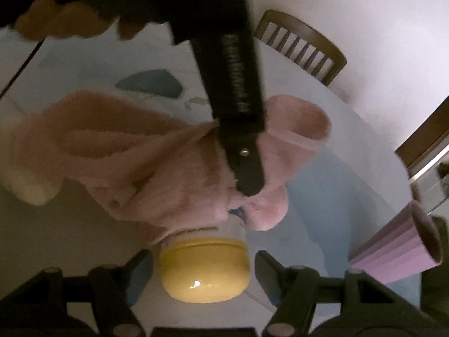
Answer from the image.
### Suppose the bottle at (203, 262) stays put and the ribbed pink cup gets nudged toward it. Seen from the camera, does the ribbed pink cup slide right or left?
Left

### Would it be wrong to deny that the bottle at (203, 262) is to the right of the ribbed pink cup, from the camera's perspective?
No

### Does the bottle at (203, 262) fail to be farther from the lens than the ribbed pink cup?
Yes

